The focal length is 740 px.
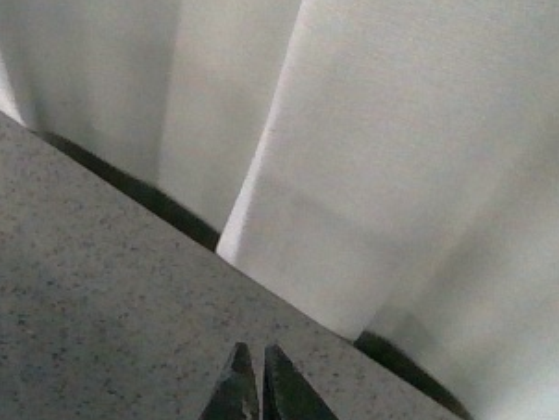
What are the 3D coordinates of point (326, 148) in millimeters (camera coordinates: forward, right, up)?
(303, 18, 25)

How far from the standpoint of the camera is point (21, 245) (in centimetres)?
39.4

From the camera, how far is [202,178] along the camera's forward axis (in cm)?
42.2

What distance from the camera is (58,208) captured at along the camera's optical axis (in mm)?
412

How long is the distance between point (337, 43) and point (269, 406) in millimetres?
192

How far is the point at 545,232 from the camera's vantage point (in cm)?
33.5

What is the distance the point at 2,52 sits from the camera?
0.393 meters

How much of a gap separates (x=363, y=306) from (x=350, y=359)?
0.109ft

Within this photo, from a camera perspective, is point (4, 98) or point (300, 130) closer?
point (300, 130)

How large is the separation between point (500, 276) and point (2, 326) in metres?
0.249

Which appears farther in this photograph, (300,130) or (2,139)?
(2,139)

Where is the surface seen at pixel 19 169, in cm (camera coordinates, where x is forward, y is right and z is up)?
(42.0, -15.4, 2.4)

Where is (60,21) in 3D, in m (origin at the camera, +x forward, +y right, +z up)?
(0.384, -0.118, 0.102)

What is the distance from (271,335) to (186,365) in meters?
0.049

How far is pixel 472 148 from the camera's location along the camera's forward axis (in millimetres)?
282

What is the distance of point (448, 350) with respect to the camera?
422 mm

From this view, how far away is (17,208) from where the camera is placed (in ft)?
1.332

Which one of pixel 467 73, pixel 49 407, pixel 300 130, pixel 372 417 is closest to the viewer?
pixel 467 73

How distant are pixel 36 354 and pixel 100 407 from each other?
0.143 ft

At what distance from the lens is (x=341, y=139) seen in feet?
0.969

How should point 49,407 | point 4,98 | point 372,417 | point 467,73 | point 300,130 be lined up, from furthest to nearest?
point 4,98 > point 372,417 > point 49,407 > point 300,130 > point 467,73

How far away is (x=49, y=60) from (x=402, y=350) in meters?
0.260

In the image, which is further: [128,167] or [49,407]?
[128,167]
